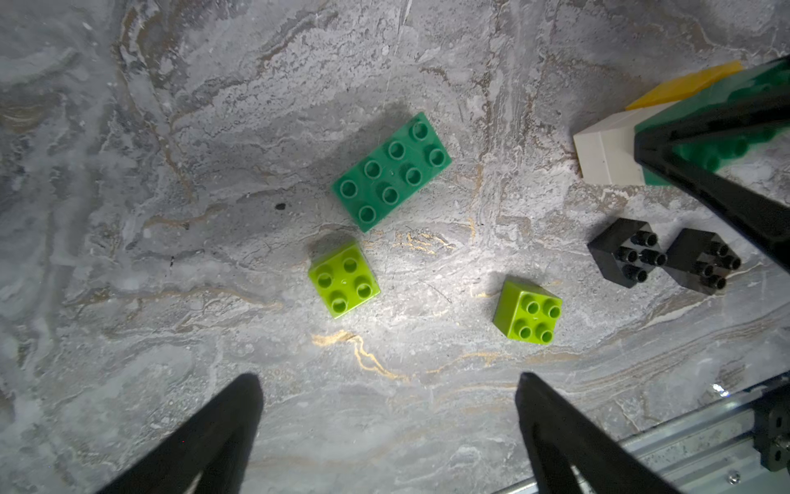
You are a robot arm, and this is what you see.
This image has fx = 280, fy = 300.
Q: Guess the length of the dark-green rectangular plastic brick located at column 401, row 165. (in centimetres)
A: Approximately 6.0 centimetres.
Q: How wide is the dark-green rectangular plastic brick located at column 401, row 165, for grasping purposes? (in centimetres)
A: Approximately 2.9 centimetres.
